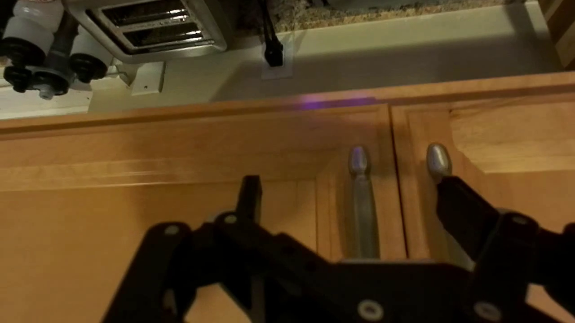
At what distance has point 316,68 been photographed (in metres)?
0.676

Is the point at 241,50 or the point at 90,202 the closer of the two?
the point at 90,202

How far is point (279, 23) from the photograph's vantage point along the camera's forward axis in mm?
725

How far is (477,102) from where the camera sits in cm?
24.2

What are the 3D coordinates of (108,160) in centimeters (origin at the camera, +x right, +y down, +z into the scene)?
(-15.3, -0.2, 27.9)

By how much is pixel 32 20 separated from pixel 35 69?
0.093 m

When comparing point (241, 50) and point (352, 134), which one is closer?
point (352, 134)

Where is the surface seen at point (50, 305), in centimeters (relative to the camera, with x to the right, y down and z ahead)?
(-18.2, 10.9, 25.0)

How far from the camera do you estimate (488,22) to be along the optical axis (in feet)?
2.107

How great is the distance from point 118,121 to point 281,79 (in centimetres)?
42.9

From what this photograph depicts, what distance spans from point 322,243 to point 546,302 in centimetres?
13.8

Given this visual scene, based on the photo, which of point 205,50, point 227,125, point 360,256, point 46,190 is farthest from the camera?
point 205,50

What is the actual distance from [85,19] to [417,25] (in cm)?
62.9

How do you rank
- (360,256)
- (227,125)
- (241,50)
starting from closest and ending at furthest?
1. (360,256)
2. (227,125)
3. (241,50)

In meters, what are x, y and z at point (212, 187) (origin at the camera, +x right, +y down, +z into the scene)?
(-0.062, 0.020, 0.263)

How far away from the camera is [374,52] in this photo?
666 millimetres

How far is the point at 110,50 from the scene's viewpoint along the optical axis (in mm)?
649

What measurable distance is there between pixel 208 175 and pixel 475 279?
216 millimetres

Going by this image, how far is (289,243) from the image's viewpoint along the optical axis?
0.310 ft

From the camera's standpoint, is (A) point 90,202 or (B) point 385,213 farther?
(A) point 90,202

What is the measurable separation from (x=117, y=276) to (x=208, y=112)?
0.486 ft

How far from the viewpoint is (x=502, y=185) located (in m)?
0.223

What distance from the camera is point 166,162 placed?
10.64 inches
